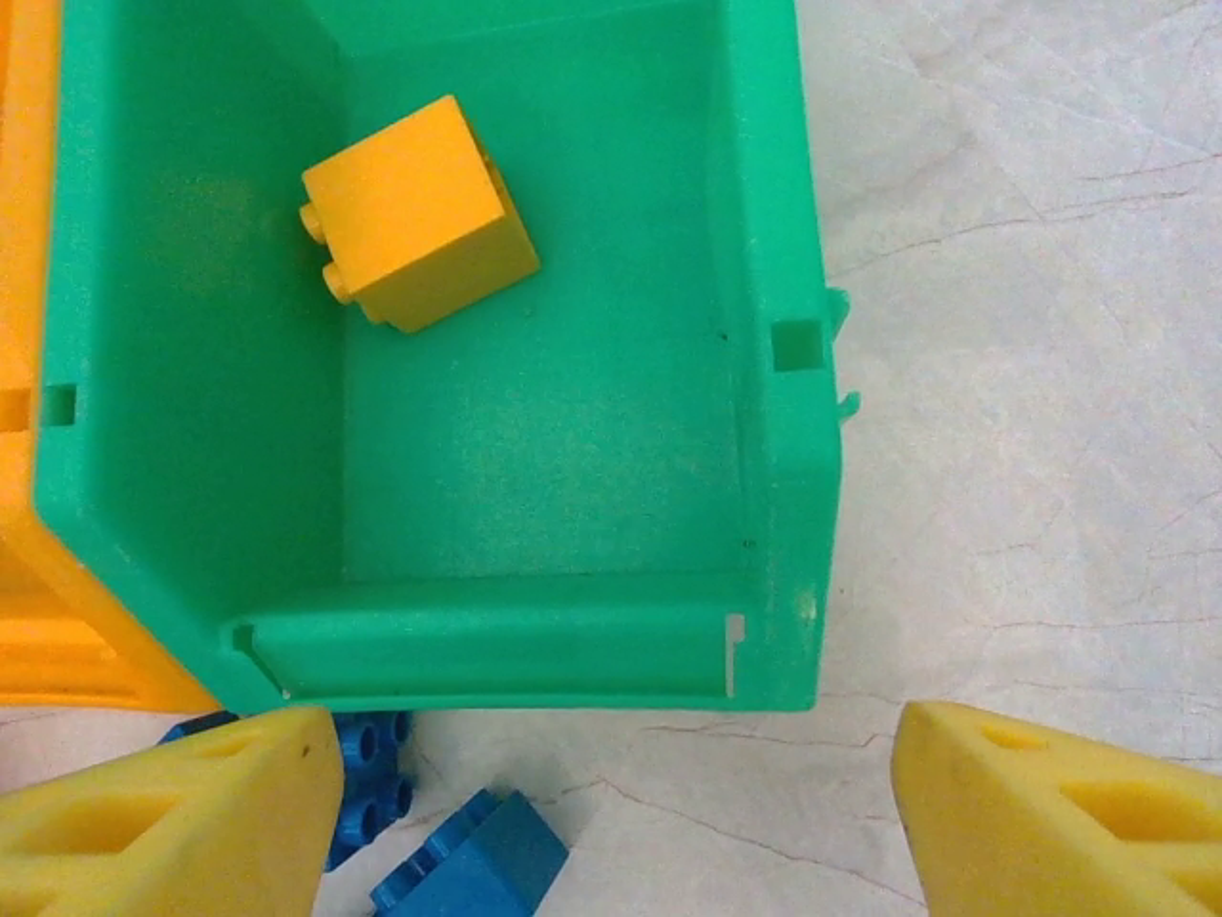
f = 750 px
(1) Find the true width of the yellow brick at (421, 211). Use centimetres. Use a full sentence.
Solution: The true width of the yellow brick at (421, 211) is 4.3 cm.
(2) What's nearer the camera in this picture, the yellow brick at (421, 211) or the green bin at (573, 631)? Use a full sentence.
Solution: Between the yellow brick at (421, 211) and the green bin at (573, 631), the lens is nearest to the green bin.
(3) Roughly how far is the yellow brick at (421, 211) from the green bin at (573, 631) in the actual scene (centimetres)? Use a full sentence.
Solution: distance from the yellow brick at (421, 211) to the green bin at (573, 631) is roughly 9.4 cm
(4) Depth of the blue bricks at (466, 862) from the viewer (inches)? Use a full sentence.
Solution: Looking through the camera, the blue bricks at (466, 862) is about 5.7 in away.
